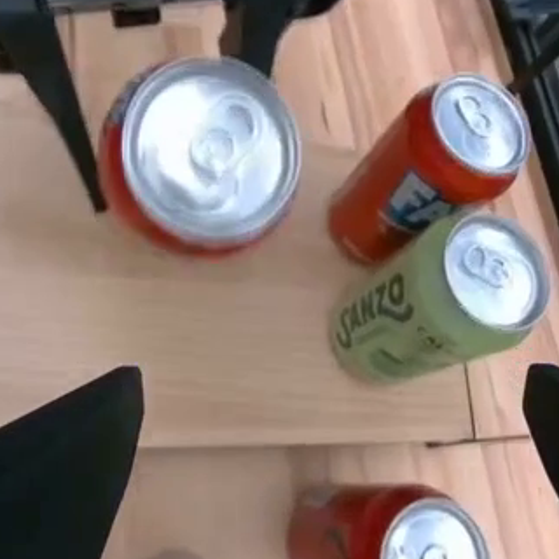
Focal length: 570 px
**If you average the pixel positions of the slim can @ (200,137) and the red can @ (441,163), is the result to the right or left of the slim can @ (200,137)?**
right

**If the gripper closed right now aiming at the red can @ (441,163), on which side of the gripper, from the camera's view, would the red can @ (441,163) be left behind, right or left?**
right

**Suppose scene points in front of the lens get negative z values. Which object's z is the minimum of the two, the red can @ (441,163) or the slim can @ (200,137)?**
the red can

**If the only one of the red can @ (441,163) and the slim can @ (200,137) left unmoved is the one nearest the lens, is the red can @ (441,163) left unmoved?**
no

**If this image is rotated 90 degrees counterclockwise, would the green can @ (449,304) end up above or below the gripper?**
above

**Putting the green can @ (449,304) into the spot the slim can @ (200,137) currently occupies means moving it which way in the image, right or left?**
left

